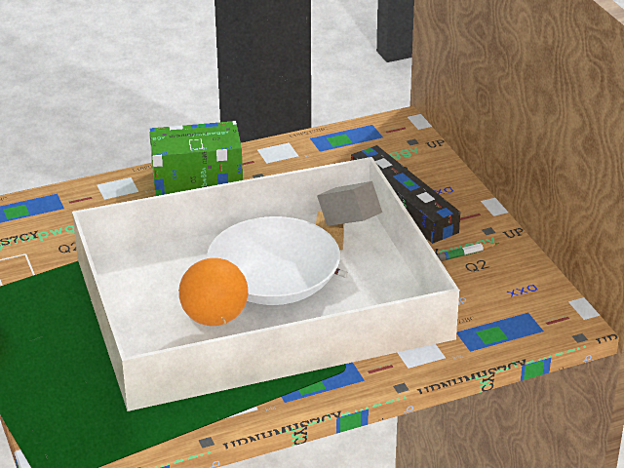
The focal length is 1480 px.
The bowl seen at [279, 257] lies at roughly 188 centimeters from the camera.
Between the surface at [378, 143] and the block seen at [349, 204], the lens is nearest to the block seen at [349, 204].
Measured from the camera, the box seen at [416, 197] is 195 centimeters away.
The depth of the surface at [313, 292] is 179 centimeters.
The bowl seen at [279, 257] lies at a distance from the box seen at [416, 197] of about 21 centimeters.
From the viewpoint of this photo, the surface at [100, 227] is 187 centimeters away.
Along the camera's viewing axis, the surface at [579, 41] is 170 centimeters out.
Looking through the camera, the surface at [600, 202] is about 174 centimeters away.
